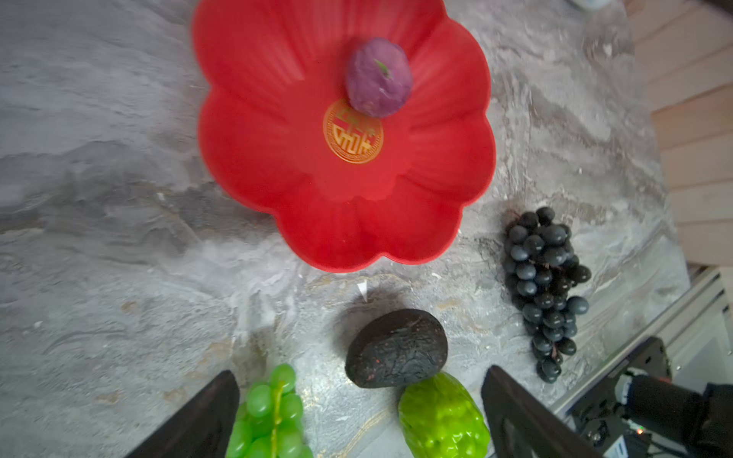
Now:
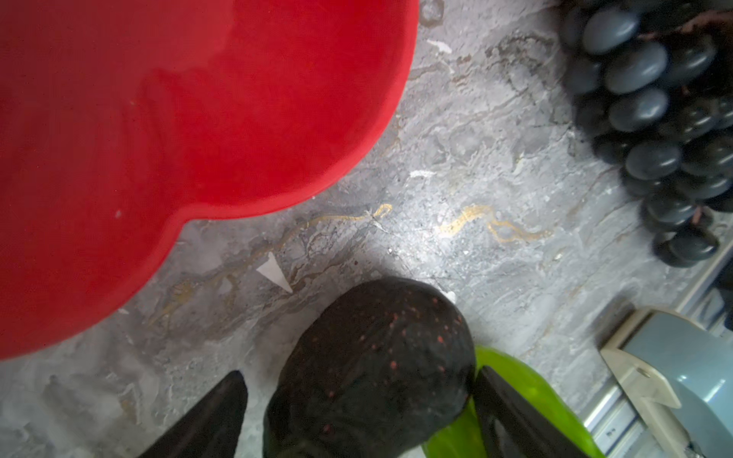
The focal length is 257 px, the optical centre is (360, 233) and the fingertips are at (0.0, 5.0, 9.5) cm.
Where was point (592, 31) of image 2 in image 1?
[514, 251]
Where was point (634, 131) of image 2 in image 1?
[525, 297]
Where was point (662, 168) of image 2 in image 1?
[535, 317]
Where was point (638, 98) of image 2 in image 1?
[527, 283]
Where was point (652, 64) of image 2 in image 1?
[531, 272]
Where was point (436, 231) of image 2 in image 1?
[435, 304]
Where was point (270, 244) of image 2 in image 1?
[367, 276]
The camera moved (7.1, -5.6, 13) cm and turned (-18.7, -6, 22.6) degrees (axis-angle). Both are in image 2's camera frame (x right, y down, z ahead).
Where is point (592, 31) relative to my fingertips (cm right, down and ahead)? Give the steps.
Match in image 1: (514, 251)
Lens distortion: small, but non-square pixels can throw off triangulation
Estimated depth ≈ 10.9 cm
Right of the camera ≈ 9.9 cm
Down from the camera ≈ -8.1 cm
From the fingertips = (right, down, depth) - fingertips = (9.9, -8.1, 10.9) - (0.0, 5.0, 9.5) = (9.9, -13.1, 1.4) cm
If I closed now, would that point be between the fingertips? no
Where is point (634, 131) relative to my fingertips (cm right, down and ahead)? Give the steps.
Match in image 1: (525, 297)
Lens distortion: small
Without the rotation = (525, 297) rotated by (18.7, 6, -22.6) degrees = (565, 135)
Parallax in x = 565 - 634 = -69 px
Pixels from centre = 565 - 360 = 205 px
Depth = (focal length × move right - pixels from centre × move ahead) / parallax = (257 × 7.1 - 205 × 13) / (-69) = (1824.7 - 2665) / (-69) = -840.3 / (-69) = 12.2 cm
Right of the camera ≈ 13.1 cm
Down from the camera ≈ -4.6 cm
From the fingertips = (right, down, depth) - fingertips = (13.1, -4.6, 12.2) - (0.0, 5.0, 9.5) = (13.1, -9.6, 2.7) cm
If I closed now, would that point be between the fingertips? no
